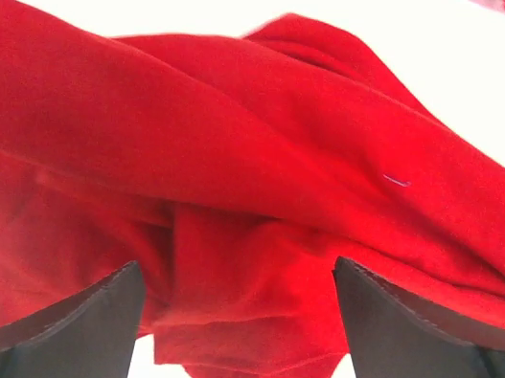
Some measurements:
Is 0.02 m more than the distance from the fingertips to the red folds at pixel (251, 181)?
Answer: nope
